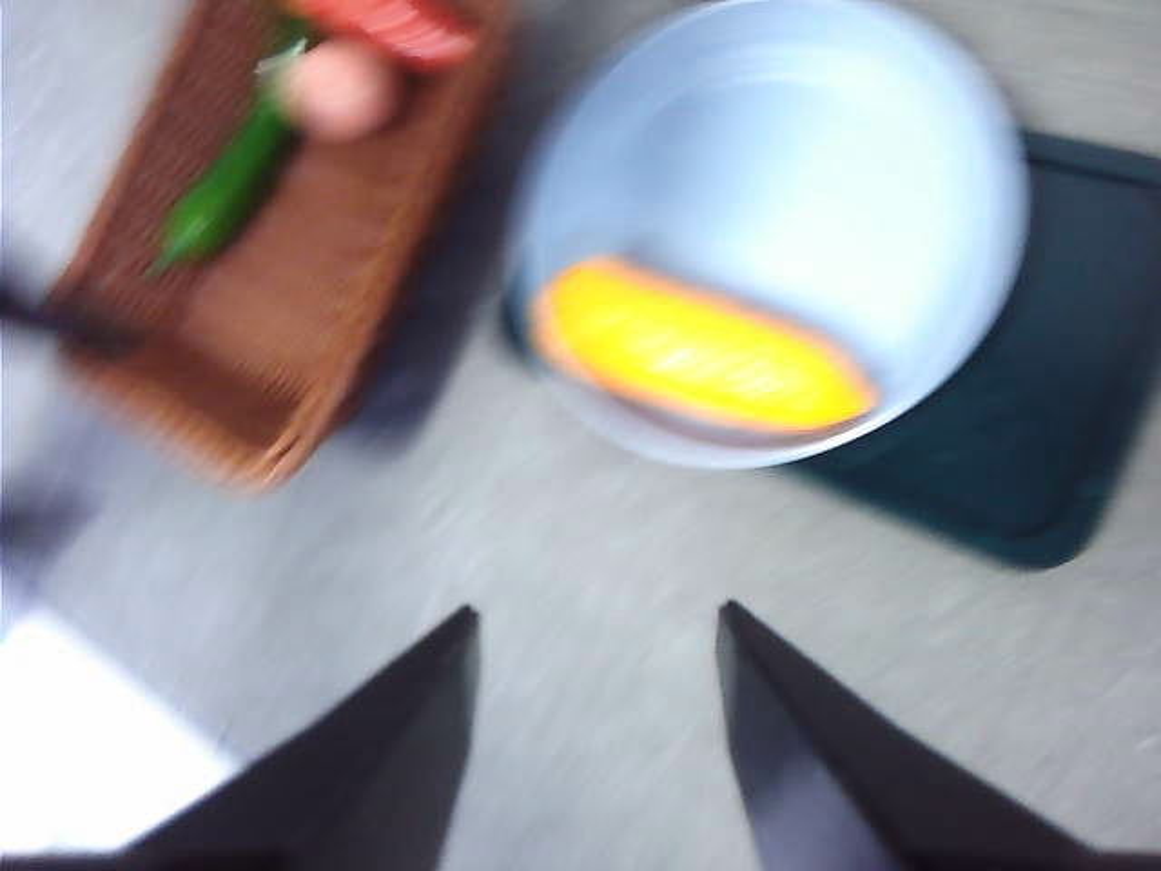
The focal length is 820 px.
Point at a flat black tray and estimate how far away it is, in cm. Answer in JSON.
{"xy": [1014, 400], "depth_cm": 31.0}
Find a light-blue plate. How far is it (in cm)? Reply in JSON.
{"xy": [819, 164], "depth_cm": 34.8}
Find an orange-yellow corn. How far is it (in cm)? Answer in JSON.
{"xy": [697, 358], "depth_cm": 31.9}
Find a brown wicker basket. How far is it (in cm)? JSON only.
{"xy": [254, 327], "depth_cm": 44.9}
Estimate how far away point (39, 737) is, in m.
0.470
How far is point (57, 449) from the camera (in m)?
0.504
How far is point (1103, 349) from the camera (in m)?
0.301
